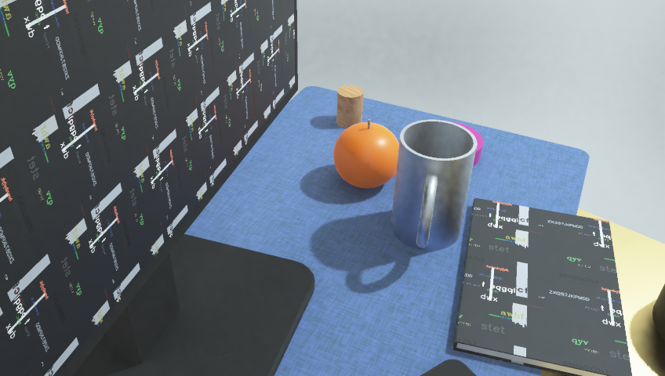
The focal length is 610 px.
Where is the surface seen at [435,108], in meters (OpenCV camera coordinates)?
(0.390, -0.301, 2.316)

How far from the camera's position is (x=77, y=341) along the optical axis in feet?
1.108

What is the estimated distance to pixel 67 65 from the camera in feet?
0.938

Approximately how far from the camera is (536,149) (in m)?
0.694

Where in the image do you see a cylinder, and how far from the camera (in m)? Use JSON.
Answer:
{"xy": [349, 106], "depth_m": 0.703}

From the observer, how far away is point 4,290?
276mm

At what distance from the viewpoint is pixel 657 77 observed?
257.4 cm

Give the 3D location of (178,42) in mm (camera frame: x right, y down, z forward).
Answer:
(-95, -89, 376)

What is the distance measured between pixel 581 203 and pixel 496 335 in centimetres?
153.8

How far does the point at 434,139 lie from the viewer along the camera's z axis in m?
0.556

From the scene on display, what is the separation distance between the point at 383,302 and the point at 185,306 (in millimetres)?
158

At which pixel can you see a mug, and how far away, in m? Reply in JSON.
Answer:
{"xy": [432, 178], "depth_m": 0.495}

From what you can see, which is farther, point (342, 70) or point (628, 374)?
point (342, 70)

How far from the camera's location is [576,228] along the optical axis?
0.568m

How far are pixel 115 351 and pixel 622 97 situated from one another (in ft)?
7.938

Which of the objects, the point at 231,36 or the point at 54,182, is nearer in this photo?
the point at 54,182

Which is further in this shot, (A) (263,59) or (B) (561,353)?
(A) (263,59)

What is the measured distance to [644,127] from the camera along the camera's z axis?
2.239 metres

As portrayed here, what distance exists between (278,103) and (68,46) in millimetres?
295

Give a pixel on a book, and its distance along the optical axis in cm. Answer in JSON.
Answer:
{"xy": [542, 292], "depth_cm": 50.1}
